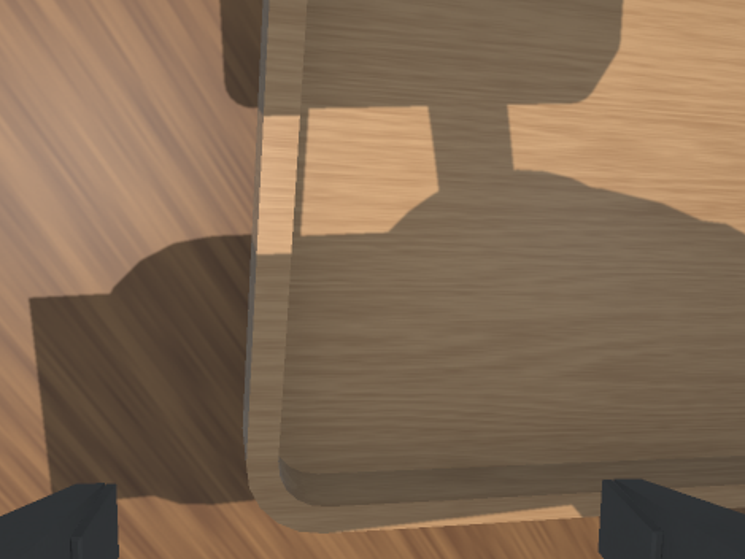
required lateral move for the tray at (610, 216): right
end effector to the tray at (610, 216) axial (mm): 43
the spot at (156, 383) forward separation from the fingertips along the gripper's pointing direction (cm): 3
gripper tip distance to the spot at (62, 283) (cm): 8
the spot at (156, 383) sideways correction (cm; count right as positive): -5
